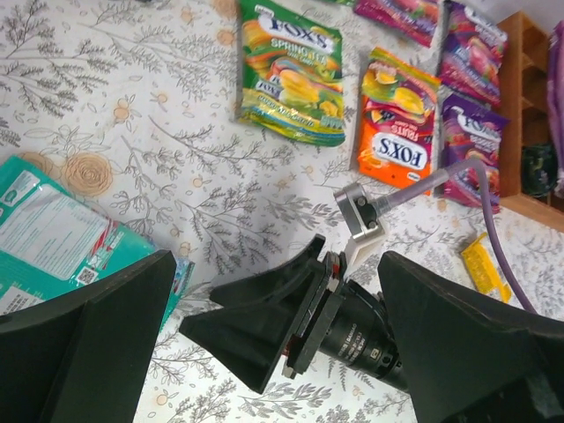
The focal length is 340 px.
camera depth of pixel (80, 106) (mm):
301
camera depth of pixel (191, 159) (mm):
342
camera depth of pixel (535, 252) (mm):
616
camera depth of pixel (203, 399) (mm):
319
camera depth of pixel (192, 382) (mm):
317
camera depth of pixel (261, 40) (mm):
367
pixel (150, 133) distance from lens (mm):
326
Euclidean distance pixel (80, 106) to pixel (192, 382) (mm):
270
